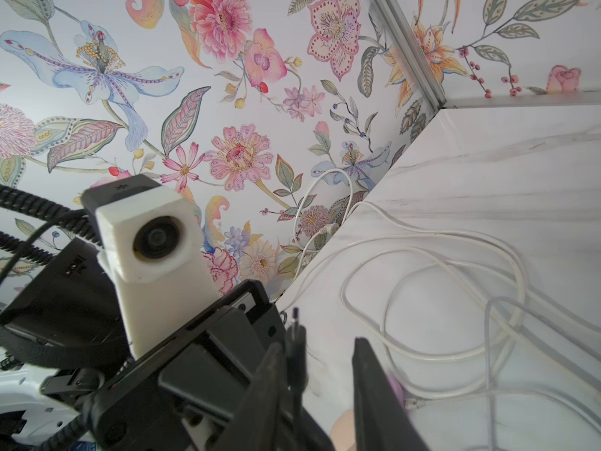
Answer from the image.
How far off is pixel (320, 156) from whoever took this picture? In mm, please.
648 millimeters.
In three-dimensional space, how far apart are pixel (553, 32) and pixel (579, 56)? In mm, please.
54 millimeters.
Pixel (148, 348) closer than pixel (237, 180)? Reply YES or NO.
YES.
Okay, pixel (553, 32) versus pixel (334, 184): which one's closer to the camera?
Pixel (553, 32).
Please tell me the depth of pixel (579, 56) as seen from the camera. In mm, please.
361 millimeters.
